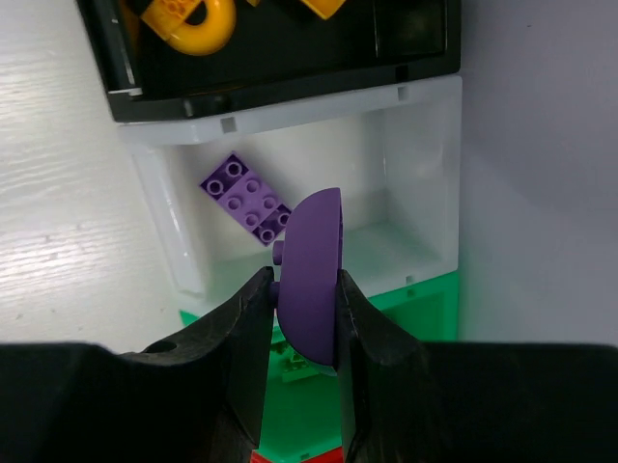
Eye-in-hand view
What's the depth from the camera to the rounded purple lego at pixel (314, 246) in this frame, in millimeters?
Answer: Approximately 138 millimeters
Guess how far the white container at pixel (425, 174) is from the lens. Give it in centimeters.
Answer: Approximately 23.8 centimeters
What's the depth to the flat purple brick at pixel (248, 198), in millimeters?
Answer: Approximately 246 millimeters
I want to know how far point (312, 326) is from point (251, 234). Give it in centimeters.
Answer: Approximately 16.0 centimeters
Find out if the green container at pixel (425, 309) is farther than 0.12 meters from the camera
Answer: Yes
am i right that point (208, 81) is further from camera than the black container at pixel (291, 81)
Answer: Yes
